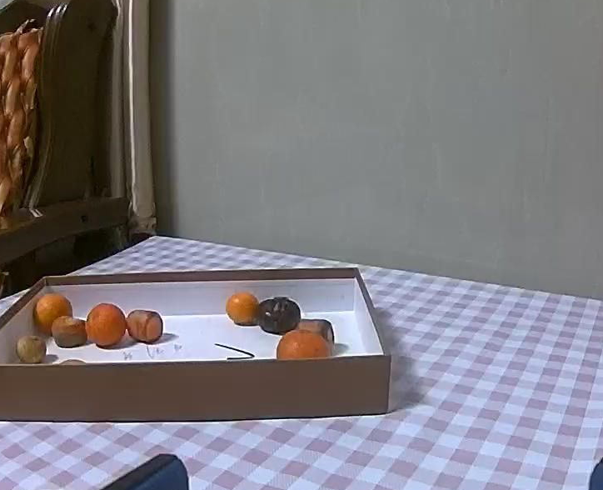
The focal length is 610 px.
camera distance the spot at pixel (x=366, y=230) minus the spot at pixel (x=548, y=98) (millimeters) ... 162
camera distance the spot at pixel (x=236, y=78) minus the spot at pixel (x=433, y=156) (millimeters) ... 139
camera distance the spot at pixel (x=412, y=64) minus the spot at pixel (x=111, y=448) (millimeters) ... 350
the spot at pixel (x=321, y=65) camera range (millimeters) ... 806
the spot at pixel (x=412, y=64) → the spot at pixel (x=111, y=448) length (millimeters) ... 564
distance the spot at pixel (x=433, y=156) to the spot at pixel (x=366, y=230) (millimeters) ... 137
